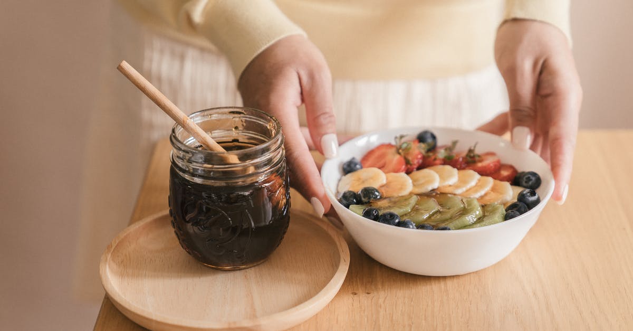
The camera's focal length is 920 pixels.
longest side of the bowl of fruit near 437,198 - 16.0 cm.
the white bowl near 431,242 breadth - 13.8 cm.
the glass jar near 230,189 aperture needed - 7.9 cm.
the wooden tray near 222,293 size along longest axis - 16.4 cm.
